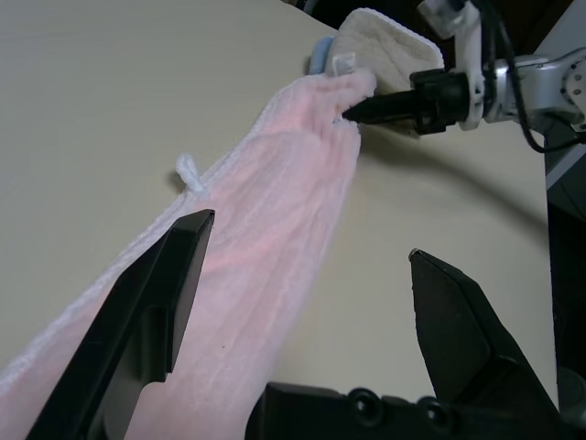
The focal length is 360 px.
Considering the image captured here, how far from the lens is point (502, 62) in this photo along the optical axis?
326 millimetres

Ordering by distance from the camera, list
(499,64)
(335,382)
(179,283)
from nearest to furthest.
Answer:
(179,283)
(335,382)
(499,64)

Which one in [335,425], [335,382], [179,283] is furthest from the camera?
[335,382]

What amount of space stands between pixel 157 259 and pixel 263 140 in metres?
0.27

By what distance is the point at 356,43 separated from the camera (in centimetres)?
42.2

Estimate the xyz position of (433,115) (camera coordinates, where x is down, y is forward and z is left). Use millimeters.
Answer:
(-103, 347, -136)

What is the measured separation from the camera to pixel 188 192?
0.28 metres

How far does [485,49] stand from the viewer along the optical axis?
32.4cm

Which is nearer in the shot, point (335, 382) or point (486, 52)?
point (335, 382)

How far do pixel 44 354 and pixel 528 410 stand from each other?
217mm

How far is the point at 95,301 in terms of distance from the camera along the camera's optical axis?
8.43 inches

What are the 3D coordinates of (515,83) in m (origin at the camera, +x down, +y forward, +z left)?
(-0.125, 0.324, -0.201)

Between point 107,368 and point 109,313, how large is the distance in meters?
0.01

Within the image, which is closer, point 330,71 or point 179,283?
point 179,283

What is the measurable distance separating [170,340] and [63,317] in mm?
162

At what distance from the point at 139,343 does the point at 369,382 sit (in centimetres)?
19.4

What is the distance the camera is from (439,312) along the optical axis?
4.11 inches

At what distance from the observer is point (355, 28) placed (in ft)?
1.39

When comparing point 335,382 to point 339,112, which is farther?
point 339,112

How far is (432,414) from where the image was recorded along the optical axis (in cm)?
6.1

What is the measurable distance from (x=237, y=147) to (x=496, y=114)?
0.25m

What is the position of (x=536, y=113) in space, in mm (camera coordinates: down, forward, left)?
(-103, 337, -229)

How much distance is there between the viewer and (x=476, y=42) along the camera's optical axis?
31.7 centimetres
